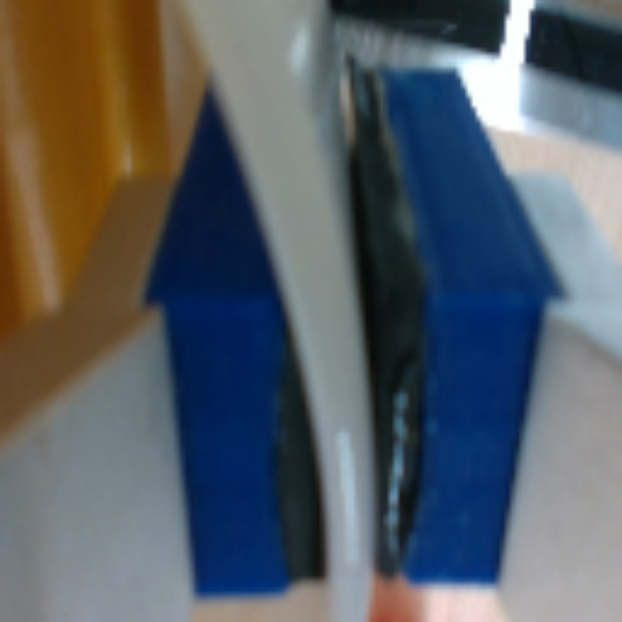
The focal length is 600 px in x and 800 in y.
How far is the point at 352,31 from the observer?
249mm

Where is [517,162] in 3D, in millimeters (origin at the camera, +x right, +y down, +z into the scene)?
(94, -50, 277)

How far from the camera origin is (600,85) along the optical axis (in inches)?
9.99

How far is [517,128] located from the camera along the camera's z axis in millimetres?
272

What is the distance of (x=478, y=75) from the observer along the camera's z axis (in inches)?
9.97

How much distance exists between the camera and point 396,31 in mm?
250

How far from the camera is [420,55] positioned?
25.1cm

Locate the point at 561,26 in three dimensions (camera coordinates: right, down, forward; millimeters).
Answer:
(101, -86, 246)

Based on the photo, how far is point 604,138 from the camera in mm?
264

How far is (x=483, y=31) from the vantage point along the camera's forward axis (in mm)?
248

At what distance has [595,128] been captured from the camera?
26.4 centimetres
